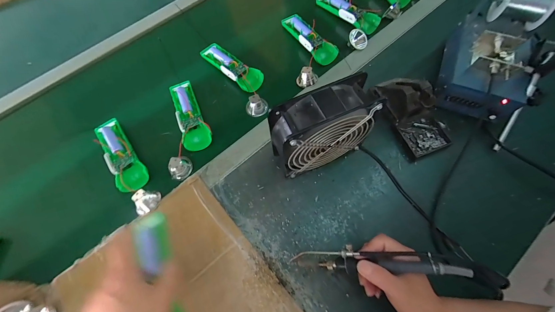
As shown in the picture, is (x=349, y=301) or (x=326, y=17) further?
(x=326, y=17)

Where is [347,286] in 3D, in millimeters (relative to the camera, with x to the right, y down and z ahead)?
(98, 184, 349)

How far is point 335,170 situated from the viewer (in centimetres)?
42.4

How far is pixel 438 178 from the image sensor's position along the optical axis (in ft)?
1.287

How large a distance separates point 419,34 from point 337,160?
28.9cm

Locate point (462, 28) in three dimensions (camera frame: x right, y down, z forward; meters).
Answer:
(0.288, -0.198, 0.384)

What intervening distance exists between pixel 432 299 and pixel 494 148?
0.267 metres

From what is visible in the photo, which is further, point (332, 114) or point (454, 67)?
point (454, 67)

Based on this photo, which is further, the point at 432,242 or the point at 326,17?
the point at 326,17

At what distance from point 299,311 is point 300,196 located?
16.3 cm

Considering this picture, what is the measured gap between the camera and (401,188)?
40.2 centimetres

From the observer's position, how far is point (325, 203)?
0.402 metres

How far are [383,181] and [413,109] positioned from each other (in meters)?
0.125

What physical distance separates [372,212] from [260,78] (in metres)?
0.319

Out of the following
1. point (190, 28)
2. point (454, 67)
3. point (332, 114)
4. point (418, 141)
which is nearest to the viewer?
point (332, 114)

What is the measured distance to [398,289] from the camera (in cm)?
28.4

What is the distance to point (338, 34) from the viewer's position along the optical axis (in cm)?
54.6

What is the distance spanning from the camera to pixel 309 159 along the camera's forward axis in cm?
36.9

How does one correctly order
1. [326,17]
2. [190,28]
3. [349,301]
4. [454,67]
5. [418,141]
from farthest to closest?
[190,28]
[326,17]
[418,141]
[454,67]
[349,301]

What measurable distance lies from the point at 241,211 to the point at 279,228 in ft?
0.223

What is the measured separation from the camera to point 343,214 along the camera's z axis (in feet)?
1.292

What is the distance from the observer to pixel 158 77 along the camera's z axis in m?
0.823

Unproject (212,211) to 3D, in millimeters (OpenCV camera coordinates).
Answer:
(-106, 90, 401)
